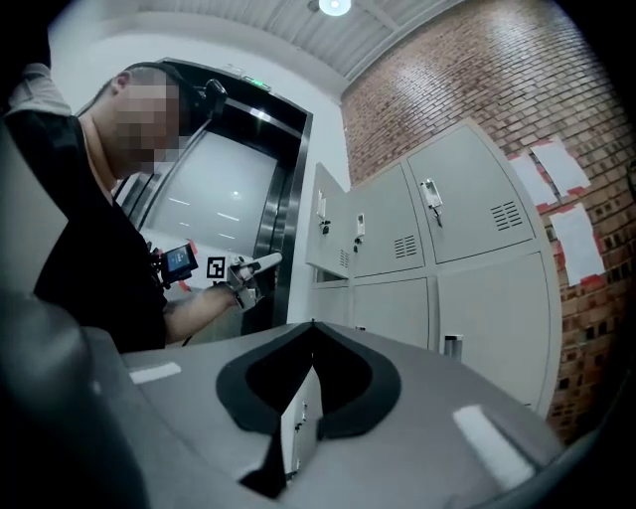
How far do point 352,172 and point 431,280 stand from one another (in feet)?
4.588

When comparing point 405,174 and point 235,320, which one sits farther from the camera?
point 235,320

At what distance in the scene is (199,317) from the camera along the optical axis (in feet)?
0.974

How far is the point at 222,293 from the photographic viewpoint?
1.048 ft

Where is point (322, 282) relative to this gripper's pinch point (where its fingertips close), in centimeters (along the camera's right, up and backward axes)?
(2.8, -10.0, -60.4)

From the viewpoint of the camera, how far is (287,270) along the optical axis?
76.1 cm

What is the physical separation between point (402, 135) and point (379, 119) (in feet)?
1.711

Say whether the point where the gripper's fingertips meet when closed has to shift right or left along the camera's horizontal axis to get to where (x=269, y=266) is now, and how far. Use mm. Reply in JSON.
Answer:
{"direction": "left", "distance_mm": 110}

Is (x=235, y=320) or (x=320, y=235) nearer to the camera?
(x=320, y=235)

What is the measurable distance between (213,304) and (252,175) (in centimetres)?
102.8

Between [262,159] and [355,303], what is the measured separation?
4.188 ft

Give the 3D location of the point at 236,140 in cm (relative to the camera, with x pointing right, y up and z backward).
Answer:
(-68.5, 92.3, -99.6)

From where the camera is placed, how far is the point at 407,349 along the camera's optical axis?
64 mm

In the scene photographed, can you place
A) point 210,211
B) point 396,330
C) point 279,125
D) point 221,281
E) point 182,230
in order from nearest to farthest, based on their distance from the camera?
point 221,281 → point 396,330 → point 182,230 → point 210,211 → point 279,125

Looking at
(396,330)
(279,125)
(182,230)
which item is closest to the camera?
(396,330)

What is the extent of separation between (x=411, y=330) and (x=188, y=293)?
0.971 m

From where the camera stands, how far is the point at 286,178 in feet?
3.604

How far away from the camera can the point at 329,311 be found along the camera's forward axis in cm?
61.8

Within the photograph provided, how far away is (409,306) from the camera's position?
1.173 feet

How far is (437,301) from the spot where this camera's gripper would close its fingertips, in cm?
36.6

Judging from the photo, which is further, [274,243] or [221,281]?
[274,243]

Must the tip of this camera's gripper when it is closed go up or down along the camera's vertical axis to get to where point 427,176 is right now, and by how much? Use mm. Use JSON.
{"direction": "up", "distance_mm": 291}

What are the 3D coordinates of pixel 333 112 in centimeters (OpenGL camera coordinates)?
(24.0, 216.2, -185.1)

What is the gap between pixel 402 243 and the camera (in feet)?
1.396

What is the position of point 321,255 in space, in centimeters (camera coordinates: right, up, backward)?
(1.1, -1.5, -46.0)

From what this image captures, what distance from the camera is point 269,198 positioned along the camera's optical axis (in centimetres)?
104.8

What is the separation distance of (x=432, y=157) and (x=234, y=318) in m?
1.138
